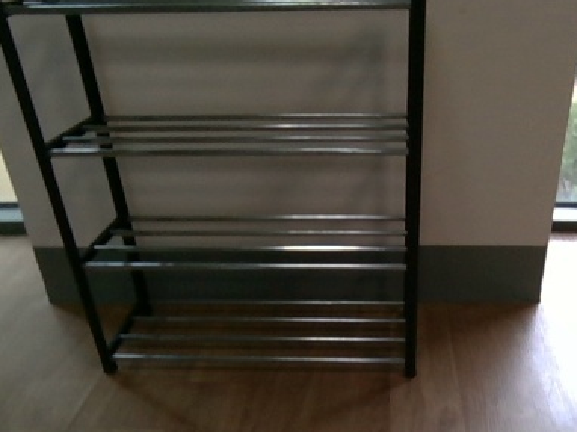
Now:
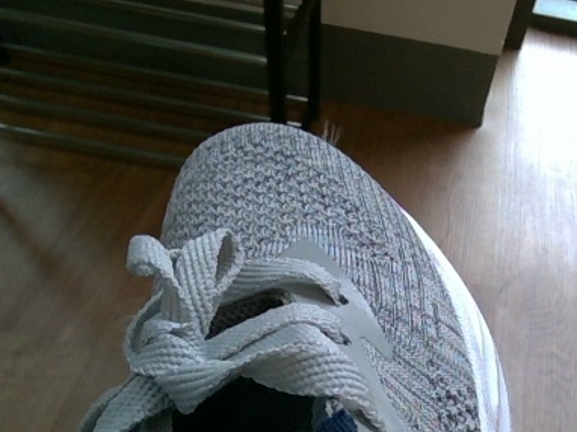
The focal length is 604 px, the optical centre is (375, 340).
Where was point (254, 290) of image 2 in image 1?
moved
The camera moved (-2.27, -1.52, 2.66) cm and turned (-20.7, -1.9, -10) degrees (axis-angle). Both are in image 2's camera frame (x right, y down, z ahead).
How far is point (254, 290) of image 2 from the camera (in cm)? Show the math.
Match in image 1: it moved, so can't triangulate
Depth ~ 10.8 cm
